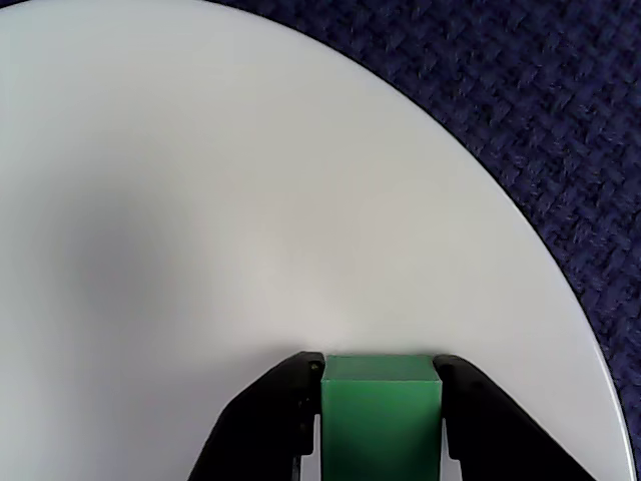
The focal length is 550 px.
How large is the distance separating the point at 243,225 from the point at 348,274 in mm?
25

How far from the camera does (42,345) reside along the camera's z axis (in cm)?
11.2

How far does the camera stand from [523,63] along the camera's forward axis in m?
0.124

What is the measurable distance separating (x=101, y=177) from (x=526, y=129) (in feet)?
0.334

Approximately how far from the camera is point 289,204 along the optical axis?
0.391ft

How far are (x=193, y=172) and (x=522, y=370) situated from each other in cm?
8.5

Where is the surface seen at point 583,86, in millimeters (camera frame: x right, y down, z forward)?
(55, -37, 120)

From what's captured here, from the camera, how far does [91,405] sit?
0.110 metres

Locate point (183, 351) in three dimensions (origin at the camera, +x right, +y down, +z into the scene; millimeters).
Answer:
(-39, 25, 113)

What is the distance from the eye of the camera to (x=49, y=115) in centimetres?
12.1

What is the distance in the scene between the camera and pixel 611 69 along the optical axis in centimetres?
12.0

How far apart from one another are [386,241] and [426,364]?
2.8cm

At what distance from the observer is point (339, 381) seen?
0.317 ft

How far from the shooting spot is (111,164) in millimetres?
120

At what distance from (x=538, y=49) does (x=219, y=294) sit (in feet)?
0.313

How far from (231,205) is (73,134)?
0.162ft

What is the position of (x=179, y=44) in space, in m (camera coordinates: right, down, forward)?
(-0.045, -0.048, 0.123)

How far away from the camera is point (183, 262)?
11.7cm
